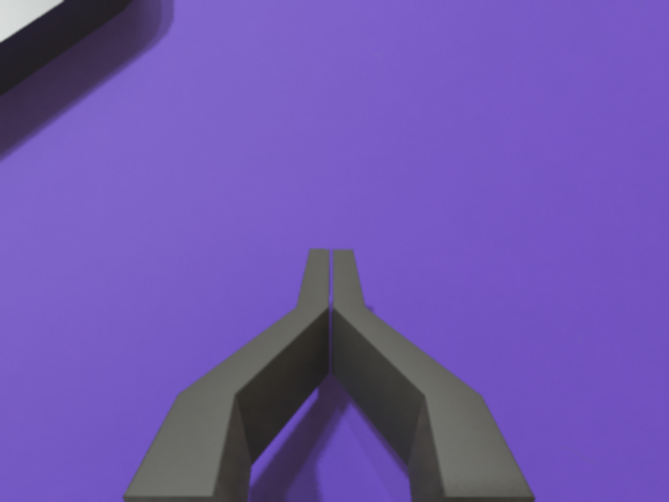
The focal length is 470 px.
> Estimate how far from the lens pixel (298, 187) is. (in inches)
5.1 inches
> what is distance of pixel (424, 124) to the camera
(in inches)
5.7 inches
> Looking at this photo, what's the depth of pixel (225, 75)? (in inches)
5.1 inches
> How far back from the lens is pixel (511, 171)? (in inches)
6.0 inches
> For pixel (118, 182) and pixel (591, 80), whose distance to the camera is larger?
Pixel (591, 80)
